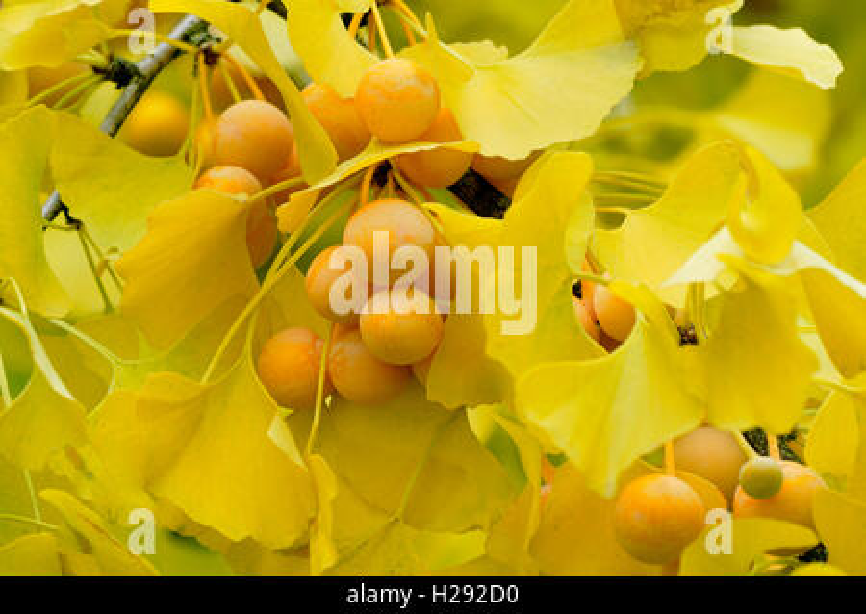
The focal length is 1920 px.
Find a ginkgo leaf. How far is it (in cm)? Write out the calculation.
Location: (543, 266)
Endpoints: (522, 372), (560, 153)
Span in the image = sqrt((560 - 522)^2 + (372 - 153)^2) = 222 px
Physical span ≈ 6.5 cm
Distance from the camera = focal length * physical span / span in the image = 1920 * 6.5 / 222 = 56.2 cm
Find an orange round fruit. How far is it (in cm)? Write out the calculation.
Location: (657, 518)
Endpoints: (620, 543), (697, 493)
Span in the image = sqrt((697 - 620)^2 + (543 - 493)^2) = 92 px
Physical span ≈ 2.7 cm
Distance from the camera = focal length * physical span / span in the image = 1920 * 2.7 / 92 = 56.3 cm
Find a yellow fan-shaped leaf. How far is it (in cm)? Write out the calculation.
Location: (614, 399)
Endpoints: (555, 445), (678, 347)
Span in the image = sqrt((678 - 555)^2 + (445 - 347)^2) = 157 px
Physical span ≈ 4.3 cm
Distance from the camera = focal length * physical span / span in the image = 1920 * 4.3 / 157 = 52.6 cm
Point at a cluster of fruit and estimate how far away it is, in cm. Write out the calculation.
Location: (368, 320)
Endpoints: (308, 407), (424, 214)
Span in the image = sqrt((424 - 308)^2 + (407 - 214)^2) = 225 px
Physical span ≈ 7.0 cm
Distance from the camera = focal length * physical span / span in the image = 1920 * 7.0 / 225 = 59.7 cm
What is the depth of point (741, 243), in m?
0.51
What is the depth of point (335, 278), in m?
0.59
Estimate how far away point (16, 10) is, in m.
0.65
